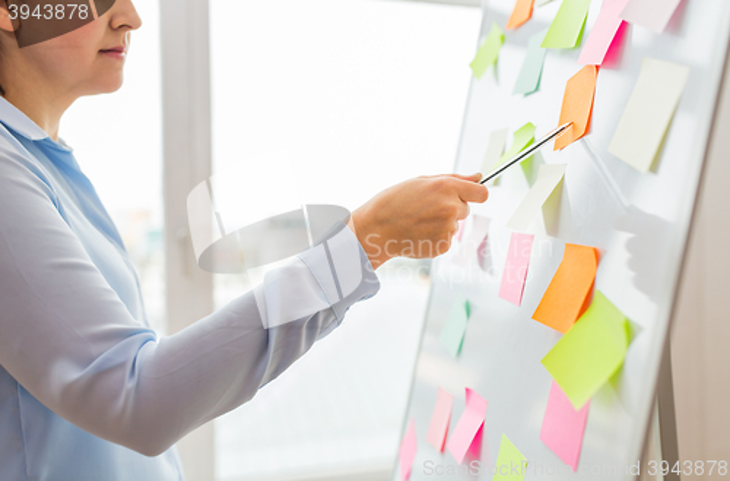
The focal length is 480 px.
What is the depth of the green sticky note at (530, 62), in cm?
59.7
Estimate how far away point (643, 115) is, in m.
0.396
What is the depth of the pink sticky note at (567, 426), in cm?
44.2
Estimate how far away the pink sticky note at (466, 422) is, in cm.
59.8
